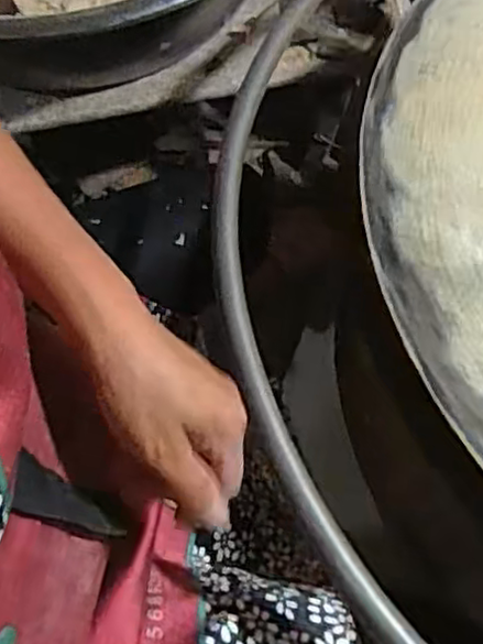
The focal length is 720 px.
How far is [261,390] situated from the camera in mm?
466

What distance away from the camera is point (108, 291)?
39.1cm

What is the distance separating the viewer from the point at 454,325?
0.452 m

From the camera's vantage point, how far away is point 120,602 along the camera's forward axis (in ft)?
1.512

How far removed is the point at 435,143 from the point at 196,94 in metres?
0.376

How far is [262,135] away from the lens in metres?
1.371

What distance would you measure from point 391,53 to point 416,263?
18.6 centimetres

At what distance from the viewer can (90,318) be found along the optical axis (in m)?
0.384

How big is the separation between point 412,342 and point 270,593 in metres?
0.189

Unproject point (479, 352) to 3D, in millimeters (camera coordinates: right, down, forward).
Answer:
(142, 15, 446)

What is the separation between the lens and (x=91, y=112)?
0.774m

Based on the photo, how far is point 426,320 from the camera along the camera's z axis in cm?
45.6

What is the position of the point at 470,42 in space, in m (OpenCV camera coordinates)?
(0.179, -0.218, 0.538)

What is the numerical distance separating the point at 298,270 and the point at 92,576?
2.569 feet

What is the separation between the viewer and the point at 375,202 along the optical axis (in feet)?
1.612

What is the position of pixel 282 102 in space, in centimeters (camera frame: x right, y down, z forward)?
(7.9, -42.2, 134.0)

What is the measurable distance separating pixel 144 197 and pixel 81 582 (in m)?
0.384

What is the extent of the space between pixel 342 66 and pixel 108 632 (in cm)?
60.6
